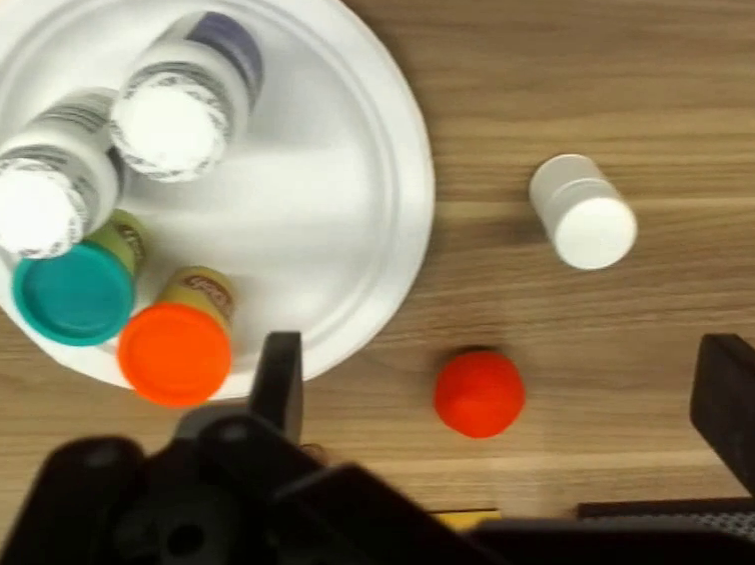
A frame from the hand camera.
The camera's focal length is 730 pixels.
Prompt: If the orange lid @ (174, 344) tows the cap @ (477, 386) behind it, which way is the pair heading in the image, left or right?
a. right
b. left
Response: b

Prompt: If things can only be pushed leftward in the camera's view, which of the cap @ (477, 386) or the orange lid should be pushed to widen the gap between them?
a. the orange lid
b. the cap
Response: a

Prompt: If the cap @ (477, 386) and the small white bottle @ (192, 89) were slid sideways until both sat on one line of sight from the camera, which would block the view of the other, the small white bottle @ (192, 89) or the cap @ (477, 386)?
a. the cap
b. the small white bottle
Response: b

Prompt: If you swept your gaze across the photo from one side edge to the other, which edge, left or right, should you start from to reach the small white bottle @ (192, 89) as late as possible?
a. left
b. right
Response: b

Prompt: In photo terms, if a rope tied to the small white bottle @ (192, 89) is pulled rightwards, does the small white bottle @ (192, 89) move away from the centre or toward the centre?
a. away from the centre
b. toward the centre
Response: b

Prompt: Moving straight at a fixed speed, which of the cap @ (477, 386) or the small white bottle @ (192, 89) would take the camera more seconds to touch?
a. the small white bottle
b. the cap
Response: b

